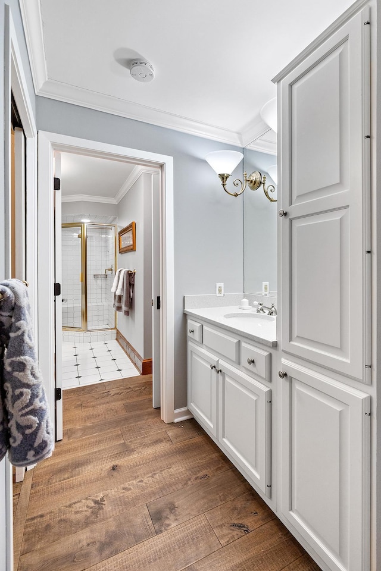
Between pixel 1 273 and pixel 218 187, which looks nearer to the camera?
pixel 1 273

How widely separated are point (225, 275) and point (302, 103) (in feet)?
4.85

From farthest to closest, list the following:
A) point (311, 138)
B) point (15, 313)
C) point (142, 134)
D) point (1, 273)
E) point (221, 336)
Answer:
point (142, 134) → point (221, 336) → point (311, 138) → point (1, 273) → point (15, 313)

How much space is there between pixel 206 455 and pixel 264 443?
65 centimetres

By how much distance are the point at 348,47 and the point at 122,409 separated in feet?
8.72

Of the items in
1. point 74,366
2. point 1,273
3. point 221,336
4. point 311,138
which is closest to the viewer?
point 1,273

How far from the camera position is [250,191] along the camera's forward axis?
242cm

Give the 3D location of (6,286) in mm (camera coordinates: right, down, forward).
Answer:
(-368, 2, 568)

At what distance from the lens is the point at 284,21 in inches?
53.2

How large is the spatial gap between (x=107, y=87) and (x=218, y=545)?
2572 mm

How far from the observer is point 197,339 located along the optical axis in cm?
210

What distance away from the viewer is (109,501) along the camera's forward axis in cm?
150

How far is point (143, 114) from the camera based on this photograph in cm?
206

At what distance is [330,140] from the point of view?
3.33ft

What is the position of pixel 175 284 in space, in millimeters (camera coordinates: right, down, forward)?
(-120, -7, 2258)

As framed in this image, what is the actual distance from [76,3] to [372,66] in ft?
4.19

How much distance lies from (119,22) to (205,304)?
5.90 ft

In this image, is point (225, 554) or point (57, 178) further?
point (57, 178)

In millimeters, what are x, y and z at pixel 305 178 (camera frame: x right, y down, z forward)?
(455, -426, 1129)

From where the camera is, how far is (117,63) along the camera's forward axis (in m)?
1.62

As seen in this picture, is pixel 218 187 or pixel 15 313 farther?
pixel 218 187

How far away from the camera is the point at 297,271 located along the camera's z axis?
1.16 metres

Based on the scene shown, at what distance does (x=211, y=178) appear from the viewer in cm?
237
